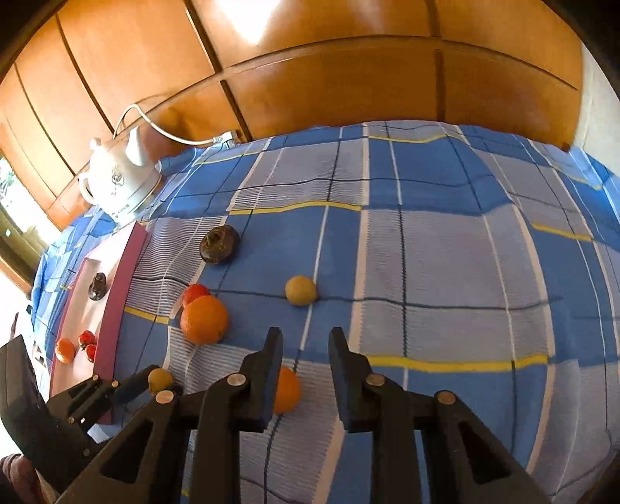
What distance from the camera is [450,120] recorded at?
31.8cm

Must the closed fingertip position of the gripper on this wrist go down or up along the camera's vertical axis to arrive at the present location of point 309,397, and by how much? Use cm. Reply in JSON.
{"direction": "down", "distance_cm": 5.0}

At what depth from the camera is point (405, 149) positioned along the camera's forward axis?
281mm

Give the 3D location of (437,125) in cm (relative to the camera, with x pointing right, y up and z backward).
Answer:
(21.8, 23.8, -29.4)

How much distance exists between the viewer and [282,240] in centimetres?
23.8

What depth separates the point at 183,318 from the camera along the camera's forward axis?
0.573 ft

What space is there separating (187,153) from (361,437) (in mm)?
615

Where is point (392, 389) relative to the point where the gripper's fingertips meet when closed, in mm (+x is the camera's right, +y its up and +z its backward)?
(30, -6, 56)

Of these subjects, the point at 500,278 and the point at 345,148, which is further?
the point at 345,148

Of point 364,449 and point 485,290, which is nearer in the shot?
point 364,449

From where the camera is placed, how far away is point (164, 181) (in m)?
0.437

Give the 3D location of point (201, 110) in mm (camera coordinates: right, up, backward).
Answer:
(-220, 338, -384)

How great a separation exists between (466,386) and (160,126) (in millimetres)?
684

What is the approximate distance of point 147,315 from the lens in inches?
8.82

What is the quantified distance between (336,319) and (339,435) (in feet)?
0.283

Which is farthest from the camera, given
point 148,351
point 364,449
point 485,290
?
point 148,351

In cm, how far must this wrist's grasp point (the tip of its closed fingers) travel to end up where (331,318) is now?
5.3

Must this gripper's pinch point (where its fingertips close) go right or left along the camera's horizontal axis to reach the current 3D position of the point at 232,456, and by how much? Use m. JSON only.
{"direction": "left", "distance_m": 0.021}

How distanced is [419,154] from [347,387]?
0.308 metres

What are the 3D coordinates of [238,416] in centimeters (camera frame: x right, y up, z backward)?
(-2.2, -4.8, -6.5)

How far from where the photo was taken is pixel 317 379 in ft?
0.506

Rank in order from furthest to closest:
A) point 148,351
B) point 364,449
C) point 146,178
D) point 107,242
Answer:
1. point 146,178
2. point 107,242
3. point 148,351
4. point 364,449

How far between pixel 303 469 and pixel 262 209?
26.2 cm

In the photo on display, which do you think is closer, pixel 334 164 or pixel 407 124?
pixel 334 164

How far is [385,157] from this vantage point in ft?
0.914

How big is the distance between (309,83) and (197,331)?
0.420 meters

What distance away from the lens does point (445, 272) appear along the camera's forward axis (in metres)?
0.176
